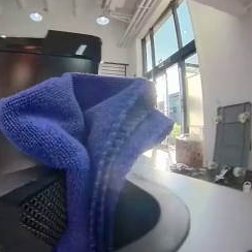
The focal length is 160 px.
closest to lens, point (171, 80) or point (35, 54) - Point (35, 54)
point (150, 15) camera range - 15.4 feet
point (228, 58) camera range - 7.7 feet
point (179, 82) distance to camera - 14.0 feet
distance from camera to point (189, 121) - 13.4 feet
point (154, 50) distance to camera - 17.9 feet
